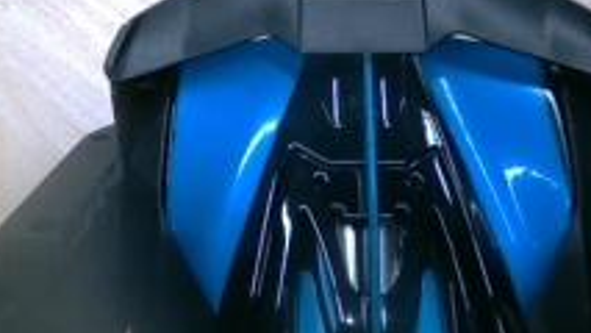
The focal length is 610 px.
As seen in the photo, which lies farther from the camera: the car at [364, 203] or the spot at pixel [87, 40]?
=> The spot at pixel [87, 40]
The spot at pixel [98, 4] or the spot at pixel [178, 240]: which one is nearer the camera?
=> The spot at pixel [178, 240]
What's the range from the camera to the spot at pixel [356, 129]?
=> About 72 mm
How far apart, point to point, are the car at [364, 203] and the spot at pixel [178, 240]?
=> About 22 mm
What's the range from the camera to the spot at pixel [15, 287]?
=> About 63 mm
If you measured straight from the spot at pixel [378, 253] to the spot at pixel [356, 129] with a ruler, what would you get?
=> About 15 mm
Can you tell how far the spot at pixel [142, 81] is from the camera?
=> About 74 mm
